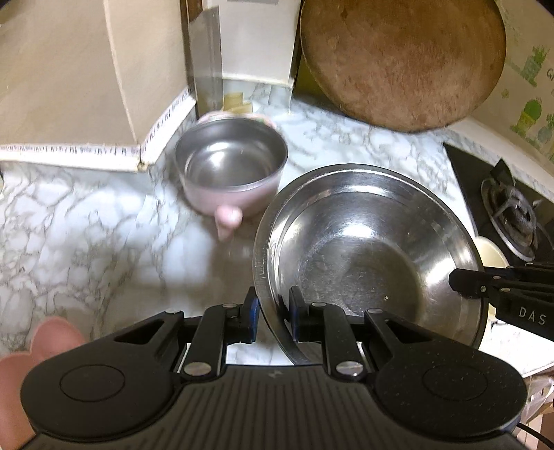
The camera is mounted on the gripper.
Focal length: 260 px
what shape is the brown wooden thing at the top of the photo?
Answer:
round, like a disc
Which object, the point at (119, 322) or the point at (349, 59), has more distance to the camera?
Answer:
The point at (349, 59), it's more distant.
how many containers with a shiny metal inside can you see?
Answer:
there are two of them.
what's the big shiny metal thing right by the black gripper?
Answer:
a steel bowl
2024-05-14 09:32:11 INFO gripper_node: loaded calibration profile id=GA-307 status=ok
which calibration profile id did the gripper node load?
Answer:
it loaded profile GA-307.
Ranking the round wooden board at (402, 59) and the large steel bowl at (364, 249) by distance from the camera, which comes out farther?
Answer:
The round wooden board is the farther one.
